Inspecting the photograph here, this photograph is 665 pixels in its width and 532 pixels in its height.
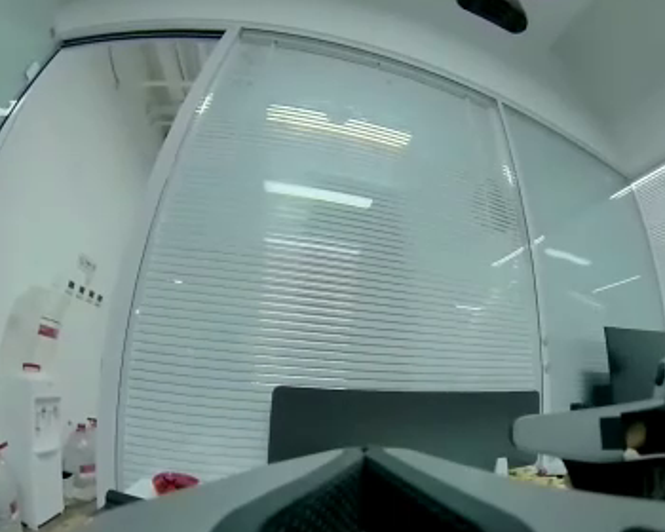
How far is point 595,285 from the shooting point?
98.4 cm

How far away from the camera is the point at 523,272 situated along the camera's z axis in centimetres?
91.4

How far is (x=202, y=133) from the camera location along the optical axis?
0.868 meters

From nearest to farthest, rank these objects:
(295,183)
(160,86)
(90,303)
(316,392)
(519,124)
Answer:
1. (316,392)
2. (295,183)
3. (519,124)
4. (90,303)
5. (160,86)

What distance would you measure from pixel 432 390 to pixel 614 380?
27.08 inches

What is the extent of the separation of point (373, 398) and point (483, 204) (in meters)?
0.805

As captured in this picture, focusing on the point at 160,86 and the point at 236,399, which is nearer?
the point at 236,399

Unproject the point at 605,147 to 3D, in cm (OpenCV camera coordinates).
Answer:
(184.8, -91.2, 146.0)

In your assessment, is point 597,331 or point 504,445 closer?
point 504,445

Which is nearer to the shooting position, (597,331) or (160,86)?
(597,331)

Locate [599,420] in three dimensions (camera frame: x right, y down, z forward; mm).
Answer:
(146, 80, 103)

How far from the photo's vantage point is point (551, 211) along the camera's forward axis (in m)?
1.062

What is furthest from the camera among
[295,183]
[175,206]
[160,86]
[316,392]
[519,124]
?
[160,86]

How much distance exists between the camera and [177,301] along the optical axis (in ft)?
2.229

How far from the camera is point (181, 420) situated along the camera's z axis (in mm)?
579

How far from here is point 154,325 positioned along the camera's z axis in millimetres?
647

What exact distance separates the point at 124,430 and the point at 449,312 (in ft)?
3.053

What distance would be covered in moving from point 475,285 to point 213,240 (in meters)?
0.794

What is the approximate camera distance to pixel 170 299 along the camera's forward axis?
677 mm

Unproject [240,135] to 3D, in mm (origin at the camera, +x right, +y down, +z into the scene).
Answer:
(-296, -422, 890)

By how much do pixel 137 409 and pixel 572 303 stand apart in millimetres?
1490

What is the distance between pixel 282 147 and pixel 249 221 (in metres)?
0.286

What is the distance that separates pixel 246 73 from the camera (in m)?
1.007
